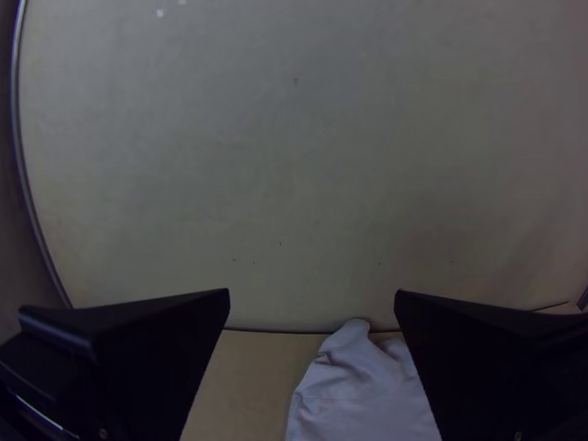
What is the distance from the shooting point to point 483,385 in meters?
0.05

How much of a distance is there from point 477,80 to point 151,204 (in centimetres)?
49.2

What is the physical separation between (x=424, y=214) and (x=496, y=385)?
1.252ft

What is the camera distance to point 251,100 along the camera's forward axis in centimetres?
31.1

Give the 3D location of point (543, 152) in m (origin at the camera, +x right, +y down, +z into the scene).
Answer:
(0.440, -0.125, 0.344)

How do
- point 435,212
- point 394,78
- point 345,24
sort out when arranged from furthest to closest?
1. point 435,212
2. point 394,78
3. point 345,24

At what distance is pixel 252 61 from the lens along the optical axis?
0.949 feet

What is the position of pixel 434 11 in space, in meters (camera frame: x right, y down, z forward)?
(0.175, -0.274, 0.256)

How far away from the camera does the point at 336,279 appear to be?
43.8 cm

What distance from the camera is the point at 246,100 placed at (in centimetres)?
31.1

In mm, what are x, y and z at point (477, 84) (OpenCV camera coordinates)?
(254, -194, 301)

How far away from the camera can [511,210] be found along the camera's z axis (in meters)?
0.39

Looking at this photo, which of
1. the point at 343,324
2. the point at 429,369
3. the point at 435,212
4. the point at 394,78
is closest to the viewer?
the point at 429,369

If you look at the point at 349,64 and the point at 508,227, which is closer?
the point at 349,64

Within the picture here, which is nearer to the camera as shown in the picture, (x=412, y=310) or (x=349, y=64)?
(x=412, y=310)

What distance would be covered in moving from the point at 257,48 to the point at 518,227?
531 millimetres

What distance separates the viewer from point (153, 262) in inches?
16.03

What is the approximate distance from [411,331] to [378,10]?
1.137ft

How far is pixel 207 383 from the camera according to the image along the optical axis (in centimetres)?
35.9

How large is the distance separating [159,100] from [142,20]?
0.12m

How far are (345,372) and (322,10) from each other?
0.51 m

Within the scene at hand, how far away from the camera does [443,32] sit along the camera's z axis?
269 millimetres

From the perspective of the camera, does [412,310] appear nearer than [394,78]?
Yes
